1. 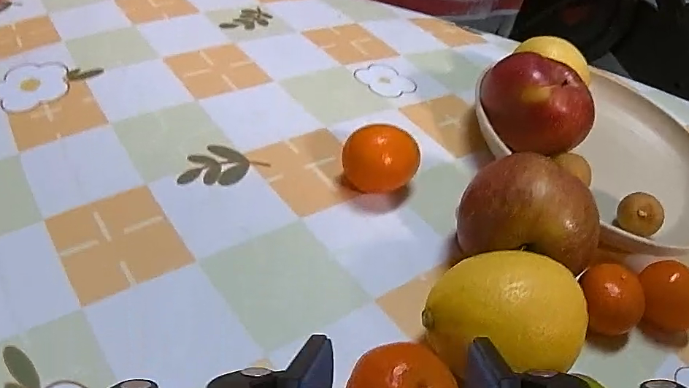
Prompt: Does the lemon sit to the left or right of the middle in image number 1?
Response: right

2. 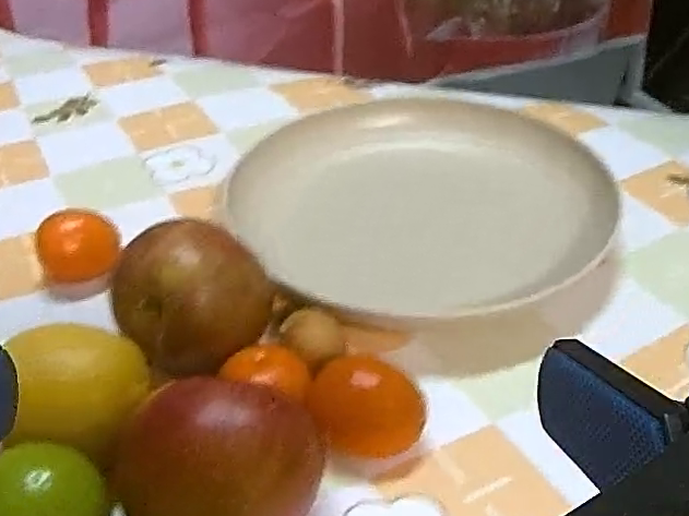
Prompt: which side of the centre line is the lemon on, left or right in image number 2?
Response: left

